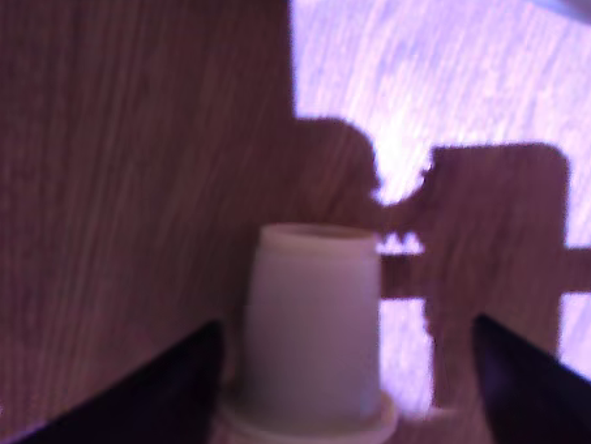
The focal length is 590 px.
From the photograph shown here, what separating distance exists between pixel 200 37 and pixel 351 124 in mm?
36

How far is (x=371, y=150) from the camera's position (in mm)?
126

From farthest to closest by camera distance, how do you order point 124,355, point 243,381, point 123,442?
point 124,355 → point 243,381 → point 123,442

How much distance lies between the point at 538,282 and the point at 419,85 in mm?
53

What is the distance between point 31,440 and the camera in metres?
0.084

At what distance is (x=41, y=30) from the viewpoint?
0.399 feet

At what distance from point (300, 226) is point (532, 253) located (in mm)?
53

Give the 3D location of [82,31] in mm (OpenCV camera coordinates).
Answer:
(-43, -39, 121)

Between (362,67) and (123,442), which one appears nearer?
(123,442)

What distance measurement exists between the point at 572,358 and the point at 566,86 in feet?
0.210

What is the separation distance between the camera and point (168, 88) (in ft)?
0.407

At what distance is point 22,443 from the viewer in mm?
83

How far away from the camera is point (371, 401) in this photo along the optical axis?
11.8 cm

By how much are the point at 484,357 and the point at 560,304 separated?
0.032 m

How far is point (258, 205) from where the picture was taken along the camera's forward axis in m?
0.131

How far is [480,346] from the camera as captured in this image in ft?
0.389

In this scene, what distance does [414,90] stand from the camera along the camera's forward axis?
0.401 feet

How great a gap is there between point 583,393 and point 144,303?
0.093 m

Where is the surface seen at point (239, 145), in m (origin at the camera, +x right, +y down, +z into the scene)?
(-0.012, -0.016, 0.127)

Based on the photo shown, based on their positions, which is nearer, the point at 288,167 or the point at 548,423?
the point at 548,423

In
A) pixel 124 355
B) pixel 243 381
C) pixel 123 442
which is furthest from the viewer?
pixel 124 355

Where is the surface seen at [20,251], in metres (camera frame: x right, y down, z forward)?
(-0.061, 0.007, 0.136)

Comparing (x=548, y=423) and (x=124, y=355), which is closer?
(x=548, y=423)
